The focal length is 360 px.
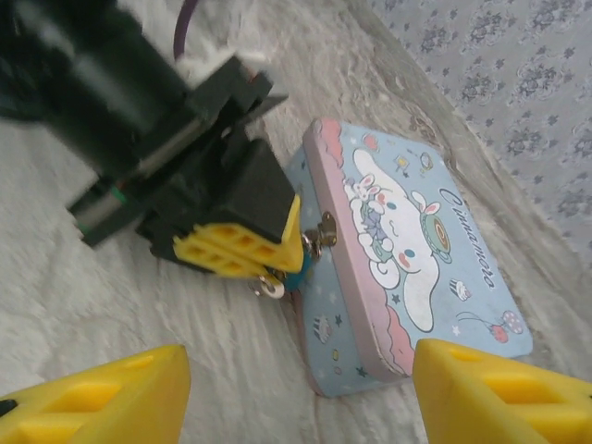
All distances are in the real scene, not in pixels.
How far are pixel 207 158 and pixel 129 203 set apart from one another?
0.119 feet

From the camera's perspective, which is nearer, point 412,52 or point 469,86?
point 469,86

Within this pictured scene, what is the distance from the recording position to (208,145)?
15.3 centimetres

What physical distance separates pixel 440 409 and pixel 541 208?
57.3 centimetres

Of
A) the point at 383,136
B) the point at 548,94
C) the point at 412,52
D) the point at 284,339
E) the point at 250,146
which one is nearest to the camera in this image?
the point at 250,146

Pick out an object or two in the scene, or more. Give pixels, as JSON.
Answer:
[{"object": "small silvery ring", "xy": [270, 288]}, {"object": "padlock", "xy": [297, 276]}]

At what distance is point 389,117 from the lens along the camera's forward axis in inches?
18.21

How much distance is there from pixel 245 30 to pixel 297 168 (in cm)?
25.1

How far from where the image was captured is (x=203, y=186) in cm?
14.6

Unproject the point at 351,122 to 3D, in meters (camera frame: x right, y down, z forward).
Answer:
(0.062, -0.115, 0.415)

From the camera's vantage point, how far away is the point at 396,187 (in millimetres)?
250

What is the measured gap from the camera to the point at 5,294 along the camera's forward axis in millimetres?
180

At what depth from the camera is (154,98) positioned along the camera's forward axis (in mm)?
136

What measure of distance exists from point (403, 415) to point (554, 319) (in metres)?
0.254

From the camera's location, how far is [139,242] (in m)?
0.225

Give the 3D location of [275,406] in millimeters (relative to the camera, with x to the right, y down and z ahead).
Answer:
(-13, 108, 210)

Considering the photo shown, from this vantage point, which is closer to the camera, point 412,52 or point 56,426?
point 56,426

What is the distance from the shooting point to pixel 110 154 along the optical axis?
0.138m
